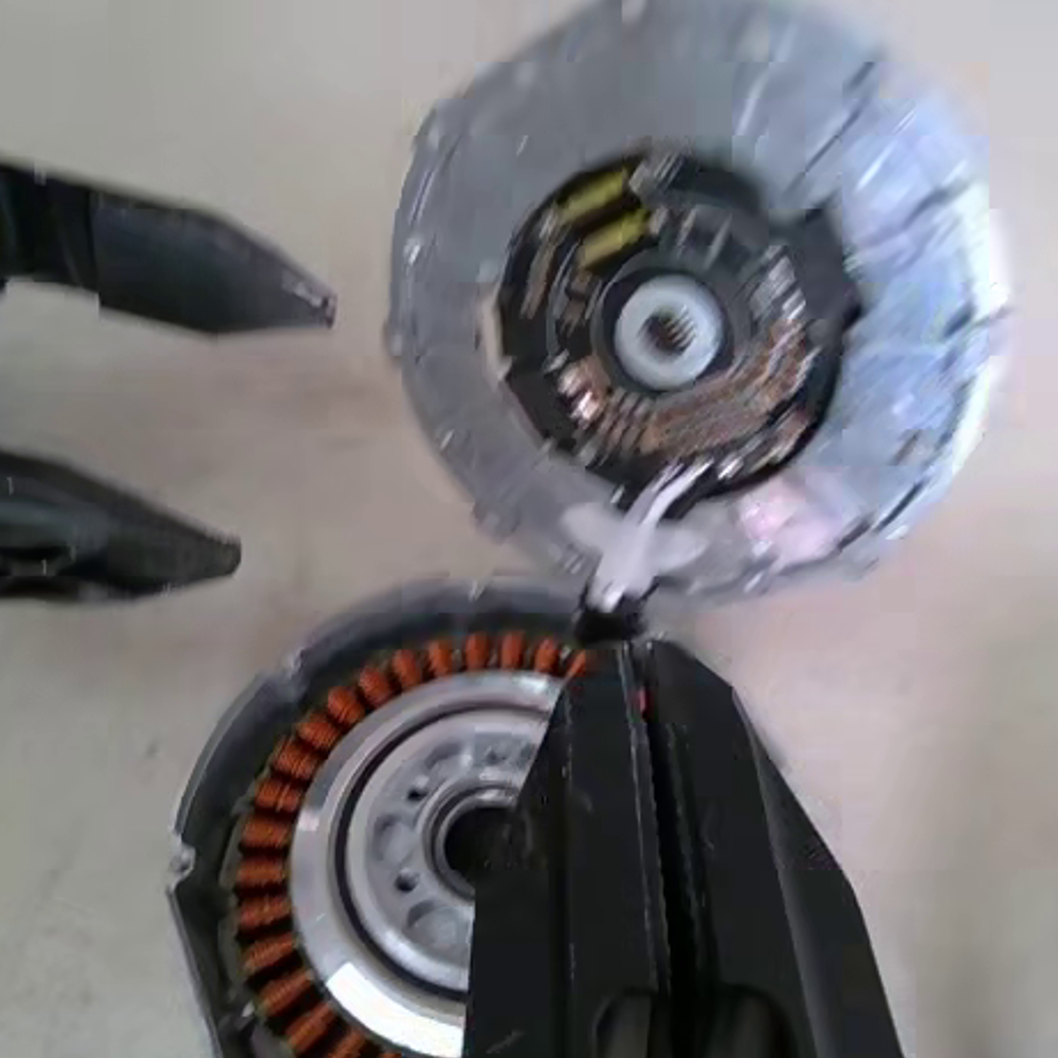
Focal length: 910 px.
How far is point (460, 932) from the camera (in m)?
0.12
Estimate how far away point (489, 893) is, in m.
0.07
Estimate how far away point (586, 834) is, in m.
0.07
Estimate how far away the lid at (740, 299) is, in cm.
13.1
